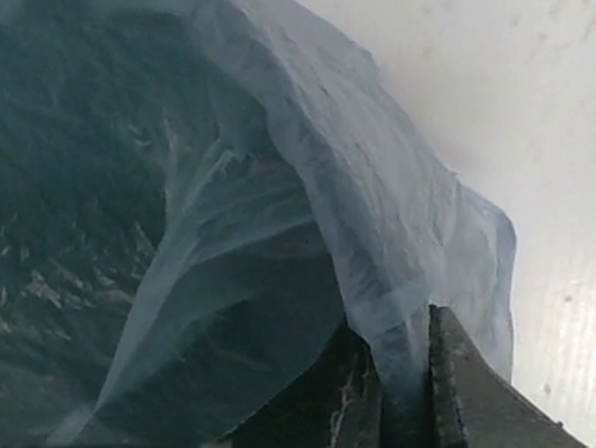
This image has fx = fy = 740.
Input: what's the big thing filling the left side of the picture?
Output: a thin plastic bag
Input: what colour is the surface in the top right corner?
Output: it's white, or a very pale grey.
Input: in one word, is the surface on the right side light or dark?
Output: light
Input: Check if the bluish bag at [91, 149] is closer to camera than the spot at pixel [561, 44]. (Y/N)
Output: Y
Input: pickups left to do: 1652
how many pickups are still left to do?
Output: there are 1652 pickups left to do.
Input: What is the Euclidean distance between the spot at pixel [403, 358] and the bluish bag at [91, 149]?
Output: About 0.186 meters
